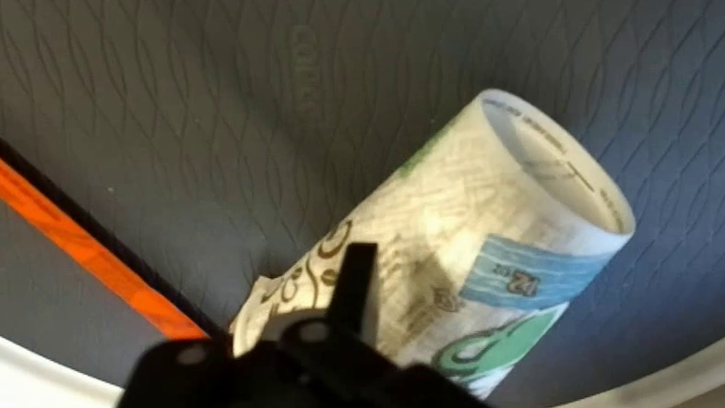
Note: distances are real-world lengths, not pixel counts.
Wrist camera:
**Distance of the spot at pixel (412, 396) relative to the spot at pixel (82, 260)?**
8.6 in.

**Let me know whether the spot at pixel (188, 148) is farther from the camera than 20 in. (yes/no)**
No.

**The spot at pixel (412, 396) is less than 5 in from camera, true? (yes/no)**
Yes.

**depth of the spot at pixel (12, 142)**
9.9 in.

